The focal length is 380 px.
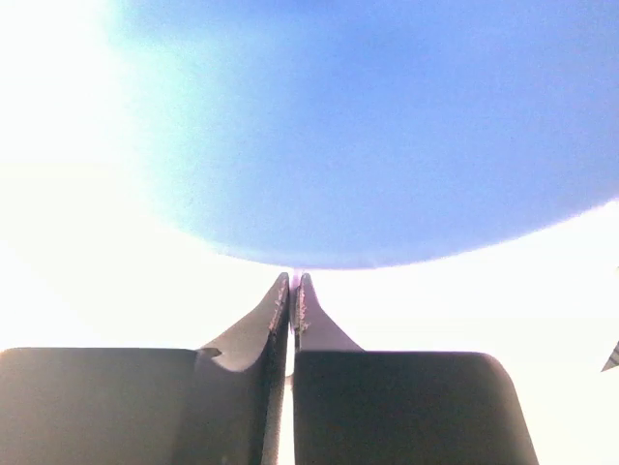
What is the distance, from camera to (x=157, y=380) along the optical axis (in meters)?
0.032

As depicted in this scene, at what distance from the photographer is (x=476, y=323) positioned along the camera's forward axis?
9.85 inches

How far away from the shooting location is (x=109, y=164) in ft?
0.471

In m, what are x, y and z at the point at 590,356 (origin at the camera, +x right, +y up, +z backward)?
(0.236, -0.101, -0.315)

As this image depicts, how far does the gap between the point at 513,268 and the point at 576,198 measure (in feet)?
0.179

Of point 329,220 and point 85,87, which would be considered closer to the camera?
point 85,87

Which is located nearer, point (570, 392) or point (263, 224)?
point (263, 224)

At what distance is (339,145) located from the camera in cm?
15.5

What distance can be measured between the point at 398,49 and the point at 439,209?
77mm

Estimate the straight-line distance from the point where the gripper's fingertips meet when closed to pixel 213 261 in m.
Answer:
0.047

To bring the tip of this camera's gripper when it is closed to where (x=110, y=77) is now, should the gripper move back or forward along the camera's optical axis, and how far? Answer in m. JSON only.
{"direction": "back", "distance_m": 0.021}

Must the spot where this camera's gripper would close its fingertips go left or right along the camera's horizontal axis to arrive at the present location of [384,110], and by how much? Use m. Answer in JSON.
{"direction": "right", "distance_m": 0.035}

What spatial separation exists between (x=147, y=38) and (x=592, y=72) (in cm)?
17.1

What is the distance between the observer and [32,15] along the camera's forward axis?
4.41 inches

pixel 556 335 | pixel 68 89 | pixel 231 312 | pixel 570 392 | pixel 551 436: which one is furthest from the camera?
pixel 551 436

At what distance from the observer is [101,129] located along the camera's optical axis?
137mm

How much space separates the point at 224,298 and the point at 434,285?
0.393ft

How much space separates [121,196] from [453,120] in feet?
0.453

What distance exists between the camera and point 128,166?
5.72 inches

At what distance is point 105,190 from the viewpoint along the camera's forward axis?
0.148 meters

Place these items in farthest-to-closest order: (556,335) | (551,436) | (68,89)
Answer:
(551,436) → (556,335) → (68,89)

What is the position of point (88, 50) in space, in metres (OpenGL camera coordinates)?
(-0.072, 0.061, -0.123)

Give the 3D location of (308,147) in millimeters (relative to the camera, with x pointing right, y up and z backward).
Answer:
(-1, 36, -154)

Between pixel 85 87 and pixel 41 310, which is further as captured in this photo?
pixel 41 310

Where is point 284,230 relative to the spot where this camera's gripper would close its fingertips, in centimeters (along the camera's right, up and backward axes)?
(-0.5, 1.9, -2.3)

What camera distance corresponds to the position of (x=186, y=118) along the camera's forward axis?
0.141 m
